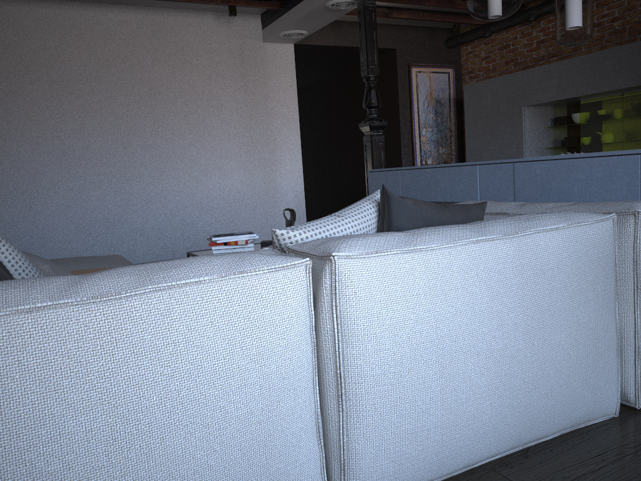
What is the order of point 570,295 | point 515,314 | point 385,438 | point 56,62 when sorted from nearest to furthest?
1. point 385,438
2. point 515,314
3. point 570,295
4. point 56,62

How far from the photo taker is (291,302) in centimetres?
121

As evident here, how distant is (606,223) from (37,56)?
558cm

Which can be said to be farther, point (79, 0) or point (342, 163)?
point (342, 163)

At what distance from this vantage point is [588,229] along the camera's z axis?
1659 millimetres

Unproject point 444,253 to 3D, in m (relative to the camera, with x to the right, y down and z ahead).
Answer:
(0.31, 0.03, 1.41)

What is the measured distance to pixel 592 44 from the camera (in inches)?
239

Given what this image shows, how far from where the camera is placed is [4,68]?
5370 millimetres

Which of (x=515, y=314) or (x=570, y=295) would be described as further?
(x=570, y=295)

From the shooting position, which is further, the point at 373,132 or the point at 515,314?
the point at 373,132

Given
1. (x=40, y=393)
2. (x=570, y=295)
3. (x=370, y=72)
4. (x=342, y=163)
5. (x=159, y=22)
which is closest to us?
(x=40, y=393)

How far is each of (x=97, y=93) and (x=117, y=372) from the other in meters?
5.42

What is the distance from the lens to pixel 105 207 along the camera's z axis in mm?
5890

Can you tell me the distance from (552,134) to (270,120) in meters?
3.29

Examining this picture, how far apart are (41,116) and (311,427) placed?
17.6 feet

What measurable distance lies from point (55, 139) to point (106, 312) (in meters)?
5.25

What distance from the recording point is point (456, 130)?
790 centimetres

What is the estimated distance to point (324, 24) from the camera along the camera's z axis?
5.95 metres

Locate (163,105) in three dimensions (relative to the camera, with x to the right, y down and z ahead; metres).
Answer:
(-1.72, -1.52, 6.08)

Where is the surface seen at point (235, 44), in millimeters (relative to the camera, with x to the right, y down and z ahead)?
(-983, -2293, 6389)

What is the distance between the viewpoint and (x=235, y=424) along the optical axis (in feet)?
3.73

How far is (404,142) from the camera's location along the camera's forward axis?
24.8ft

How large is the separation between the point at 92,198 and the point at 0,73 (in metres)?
1.44
